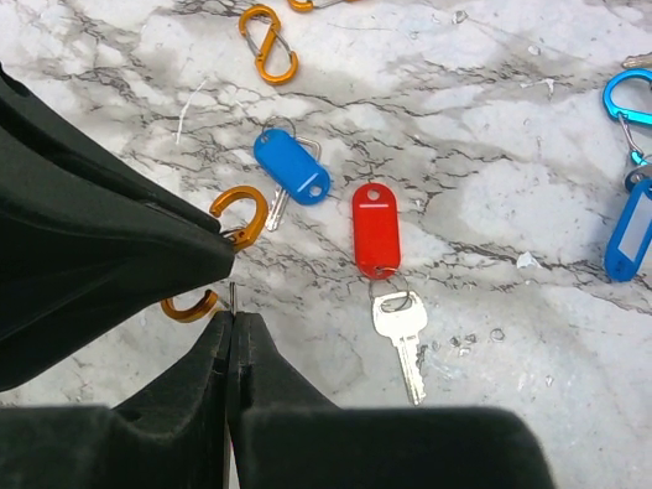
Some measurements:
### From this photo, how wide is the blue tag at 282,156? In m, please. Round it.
0.02 m.

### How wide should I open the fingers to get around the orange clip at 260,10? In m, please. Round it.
0.02 m.

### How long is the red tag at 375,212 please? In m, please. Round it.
0.05 m.

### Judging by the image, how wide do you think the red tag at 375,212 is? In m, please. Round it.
0.02 m.

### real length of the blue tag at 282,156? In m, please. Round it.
0.05 m.

